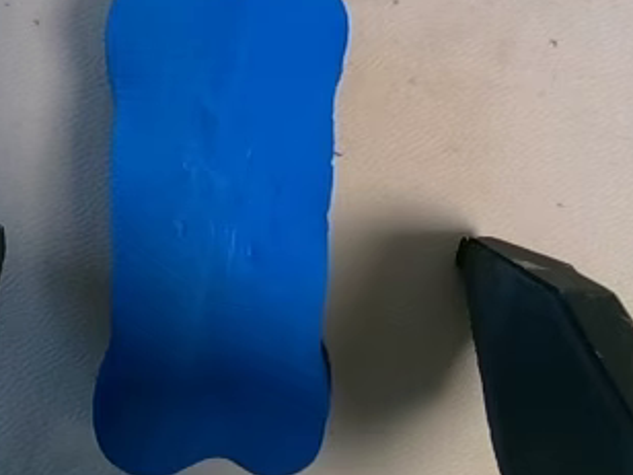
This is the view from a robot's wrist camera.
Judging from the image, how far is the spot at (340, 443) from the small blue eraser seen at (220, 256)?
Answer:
approx. 1.4 inches
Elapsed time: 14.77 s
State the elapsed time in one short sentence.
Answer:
The elapsed time is 14.77 s.
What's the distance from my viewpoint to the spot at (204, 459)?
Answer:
approx. 4.2 inches
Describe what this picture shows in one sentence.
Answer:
A blue object with wavy, bone-like edges lies on a pale textured surface, with a dark gripper finger reaching in from the right.
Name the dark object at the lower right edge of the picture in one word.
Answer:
Gripper
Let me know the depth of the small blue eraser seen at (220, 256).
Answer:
approx. 4.1 inches
